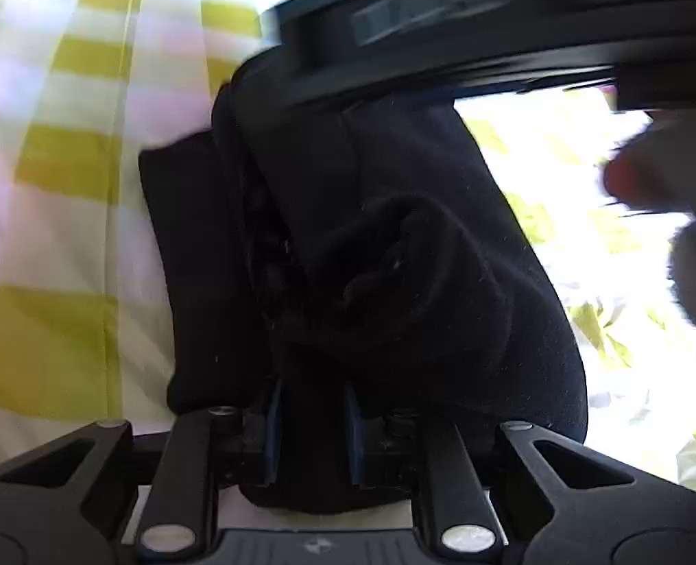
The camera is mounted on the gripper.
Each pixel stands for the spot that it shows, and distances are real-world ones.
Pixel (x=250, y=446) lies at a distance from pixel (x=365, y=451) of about 0.024 m.
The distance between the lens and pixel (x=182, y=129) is 0.282 m.
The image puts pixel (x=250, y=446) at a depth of 0.097 m.
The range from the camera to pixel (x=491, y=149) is 0.435 m.
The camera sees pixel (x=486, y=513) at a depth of 0.067 m.
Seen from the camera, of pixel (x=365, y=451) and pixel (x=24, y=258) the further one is pixel (x=24, y=258).
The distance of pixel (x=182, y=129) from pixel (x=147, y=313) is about 0.133 m.
